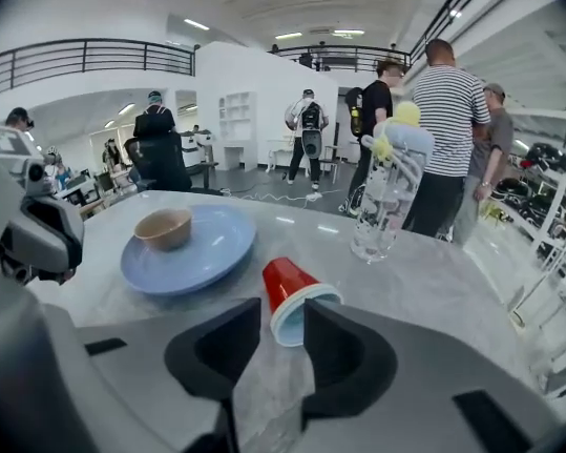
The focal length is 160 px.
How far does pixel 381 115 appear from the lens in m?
0.984

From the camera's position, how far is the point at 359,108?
1132 millimetres

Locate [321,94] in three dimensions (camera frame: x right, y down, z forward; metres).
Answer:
(0.818, -2.798, 2.680)

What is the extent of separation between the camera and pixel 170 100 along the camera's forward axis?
3003 mm

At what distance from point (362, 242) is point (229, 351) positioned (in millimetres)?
241

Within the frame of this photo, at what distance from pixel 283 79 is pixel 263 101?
68.3 centimetres

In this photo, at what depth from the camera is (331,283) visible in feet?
0.723

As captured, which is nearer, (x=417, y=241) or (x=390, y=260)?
(x=390, y=260)

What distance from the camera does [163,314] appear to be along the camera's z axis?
16.6cm

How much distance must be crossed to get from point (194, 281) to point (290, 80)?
4128 millimetres

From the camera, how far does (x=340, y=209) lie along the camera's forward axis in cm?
195.5

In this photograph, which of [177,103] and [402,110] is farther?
[177,103]

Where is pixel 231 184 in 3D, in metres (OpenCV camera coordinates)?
(-0.976, -0.792, 2.852)

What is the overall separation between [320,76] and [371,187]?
3903 mm

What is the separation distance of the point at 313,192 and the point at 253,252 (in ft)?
7.713

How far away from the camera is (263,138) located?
354.0 cm

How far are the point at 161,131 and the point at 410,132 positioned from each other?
1670 millimetres

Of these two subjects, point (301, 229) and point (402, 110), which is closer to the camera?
point (402, 110)

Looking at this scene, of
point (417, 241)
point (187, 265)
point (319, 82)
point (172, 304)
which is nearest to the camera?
point (172, 304)

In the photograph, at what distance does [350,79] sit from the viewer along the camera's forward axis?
313.3 cm

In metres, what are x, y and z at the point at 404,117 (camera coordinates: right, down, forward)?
(0.155, -0.138, 0.145)

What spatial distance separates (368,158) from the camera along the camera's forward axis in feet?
4.685

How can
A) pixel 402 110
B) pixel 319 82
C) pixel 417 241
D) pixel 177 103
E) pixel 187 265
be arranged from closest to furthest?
pixel 402 110 < pixel 187 265 < pixel 417 241 < pixel 319 82 < pixel 177 103
